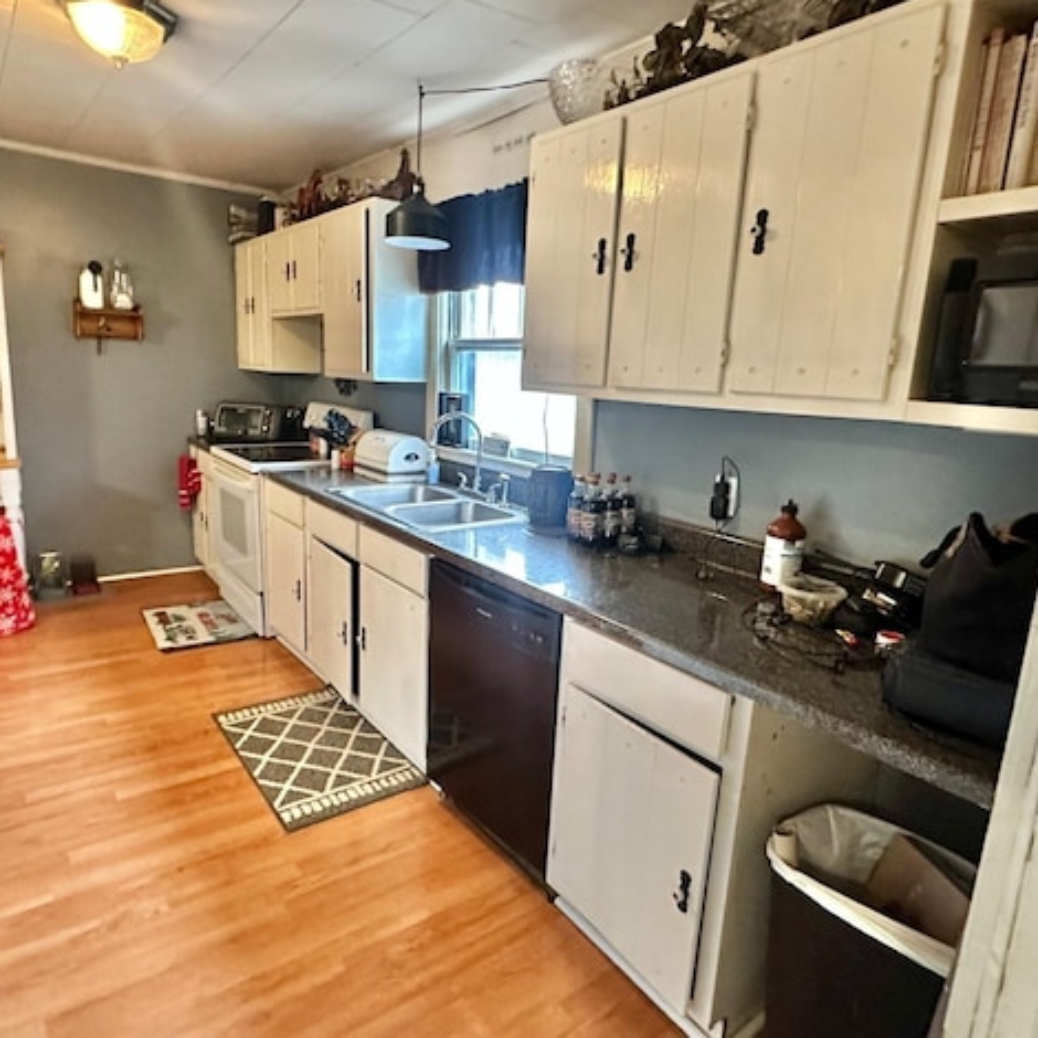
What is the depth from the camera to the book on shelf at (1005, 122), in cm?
123.6
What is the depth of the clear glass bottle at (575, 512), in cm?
222.7
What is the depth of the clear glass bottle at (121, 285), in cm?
399.4
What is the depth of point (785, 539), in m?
1.721
